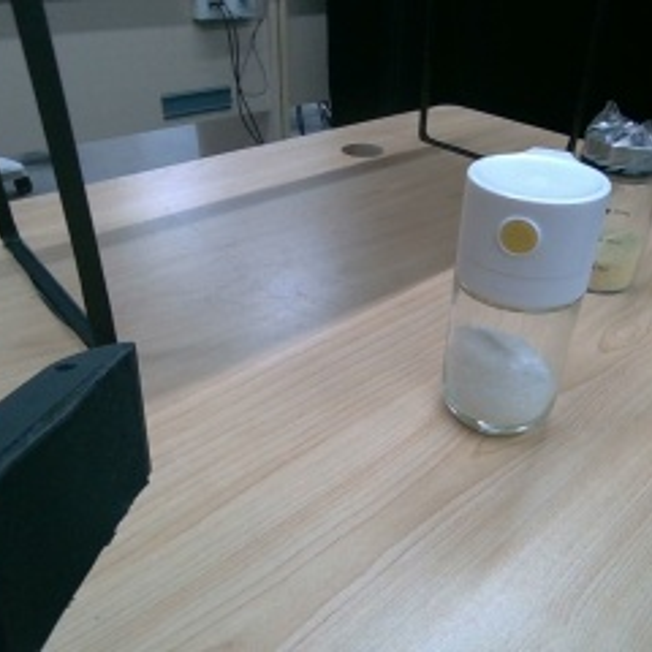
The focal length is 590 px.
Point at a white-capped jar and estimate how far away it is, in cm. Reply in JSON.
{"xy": [520, 292], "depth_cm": 29.1}
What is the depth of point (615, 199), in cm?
46.5
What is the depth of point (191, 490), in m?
0.31
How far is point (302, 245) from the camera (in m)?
0.56
